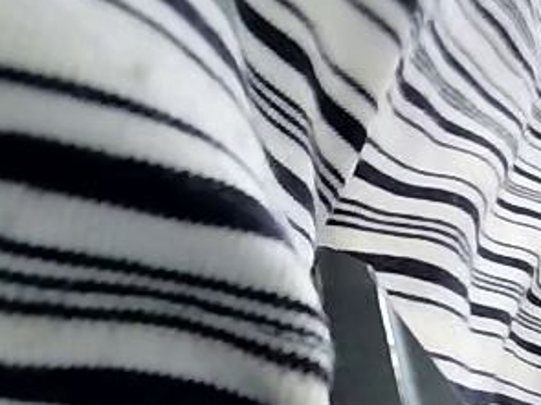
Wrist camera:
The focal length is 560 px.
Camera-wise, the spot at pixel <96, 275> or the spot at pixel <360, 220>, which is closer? The spot at pixel <96, 275>.
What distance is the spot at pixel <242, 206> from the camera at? 2.3 inches.
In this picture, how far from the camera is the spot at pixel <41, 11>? 2.6 inches.
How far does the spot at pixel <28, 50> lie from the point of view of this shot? 2.5 inches.
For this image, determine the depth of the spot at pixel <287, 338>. 2.2 inches.
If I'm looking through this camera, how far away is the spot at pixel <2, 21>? 2.5 inches.
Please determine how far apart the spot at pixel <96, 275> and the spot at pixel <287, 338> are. 0.9 inches.
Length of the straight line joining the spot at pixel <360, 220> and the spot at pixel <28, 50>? 2.3 inches.
